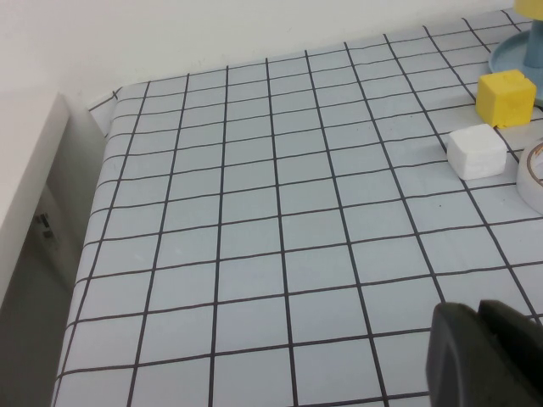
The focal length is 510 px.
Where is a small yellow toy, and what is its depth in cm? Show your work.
Location: (506, 93)
Endpoints: (506, 71), (506, 126)
Apparent span = 126 - 71 = 55 px
Physical span ≈ 4.8 cm
Depth = focal length × physical span / apparent span = 510 × 4.8 / 55 = 44.5 cm
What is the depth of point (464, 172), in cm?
40.2
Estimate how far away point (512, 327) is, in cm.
10.0
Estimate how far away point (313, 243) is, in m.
0.38
